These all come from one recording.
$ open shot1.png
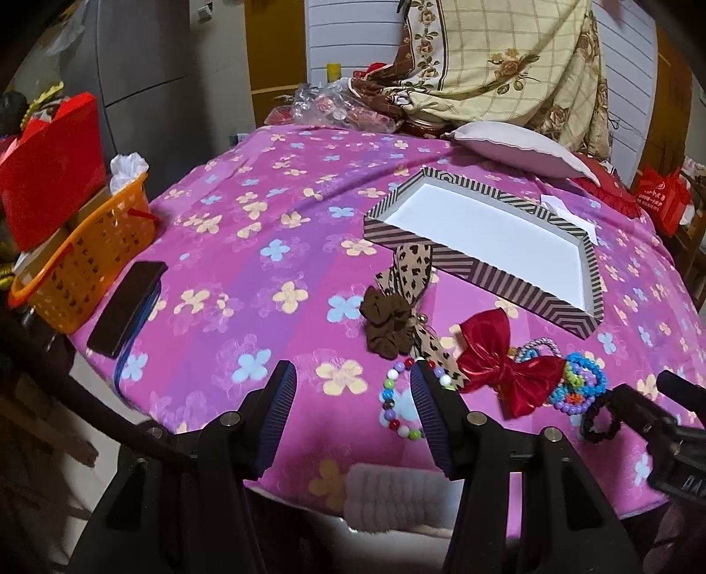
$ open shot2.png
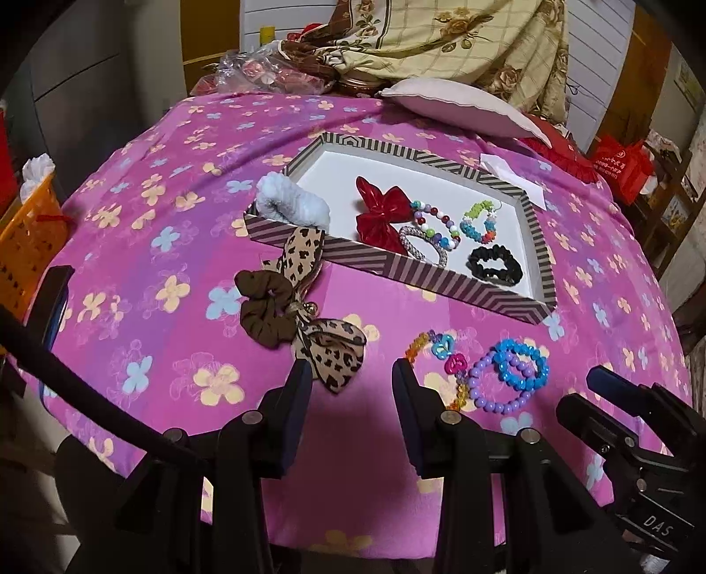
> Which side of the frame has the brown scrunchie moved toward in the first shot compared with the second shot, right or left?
right
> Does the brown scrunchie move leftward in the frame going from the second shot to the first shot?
no
